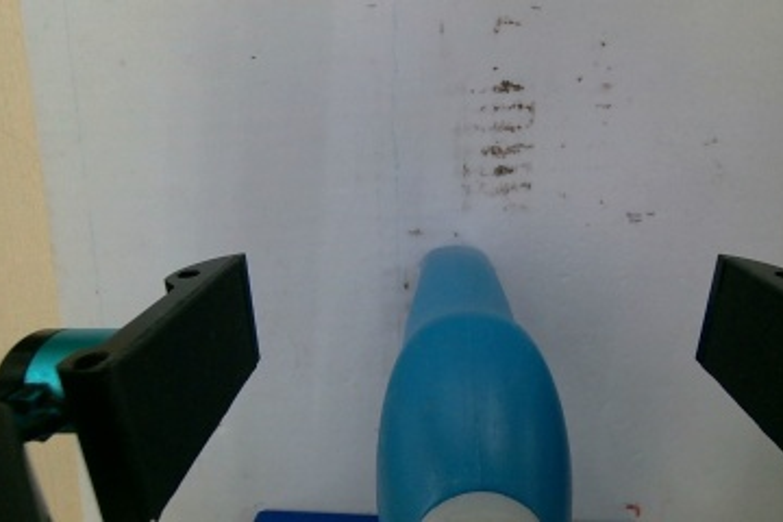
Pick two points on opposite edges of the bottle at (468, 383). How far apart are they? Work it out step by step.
Real span ≈ 4.4 cm
Edges: (388, 383), (553, 383)
Span in pixels = 553 − 388 = 165 px
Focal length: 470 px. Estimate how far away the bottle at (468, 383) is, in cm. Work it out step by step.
Distance from the camera = focal length × real span ÷ span in pixels = 470 × 4.4 ÷ 165 = 12.5 cm
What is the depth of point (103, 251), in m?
0.27
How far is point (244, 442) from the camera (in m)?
0.29
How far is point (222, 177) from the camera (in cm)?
26.4
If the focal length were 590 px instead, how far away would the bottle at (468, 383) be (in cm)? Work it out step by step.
Distance from the camera = focal length × real span ÷ span in pixels = 590 × 4.4 ÷ 165 = 15.7 cm
